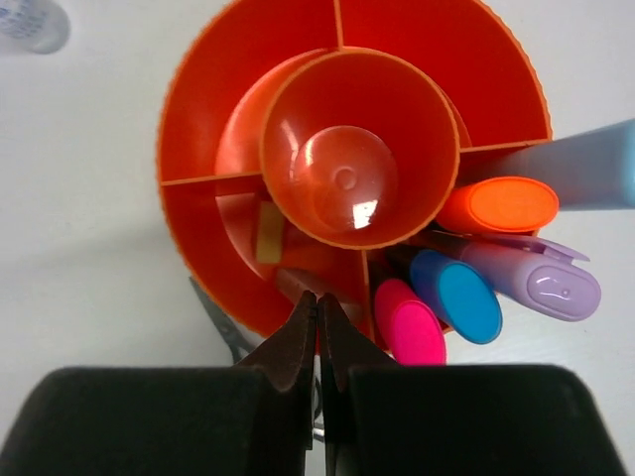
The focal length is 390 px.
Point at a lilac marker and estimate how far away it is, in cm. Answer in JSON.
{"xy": [530, 270], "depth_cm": 9.8}
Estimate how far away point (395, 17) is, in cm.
15.6
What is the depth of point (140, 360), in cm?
24.5
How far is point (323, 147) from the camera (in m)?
0.16
